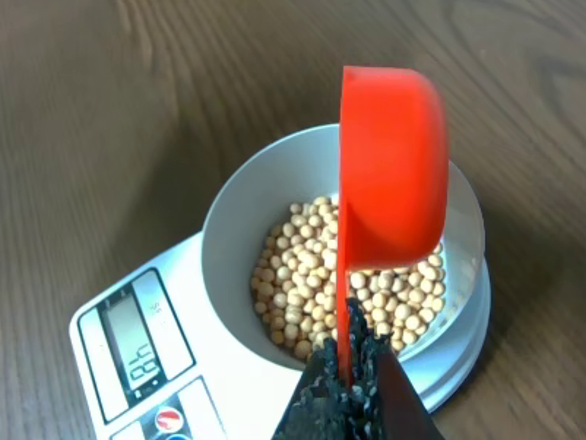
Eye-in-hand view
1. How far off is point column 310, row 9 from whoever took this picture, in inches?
16
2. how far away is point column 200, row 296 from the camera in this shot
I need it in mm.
266
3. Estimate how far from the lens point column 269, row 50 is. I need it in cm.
40
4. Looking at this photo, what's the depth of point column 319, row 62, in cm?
38
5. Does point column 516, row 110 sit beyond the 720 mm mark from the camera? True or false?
False.
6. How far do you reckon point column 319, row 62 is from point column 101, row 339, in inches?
10
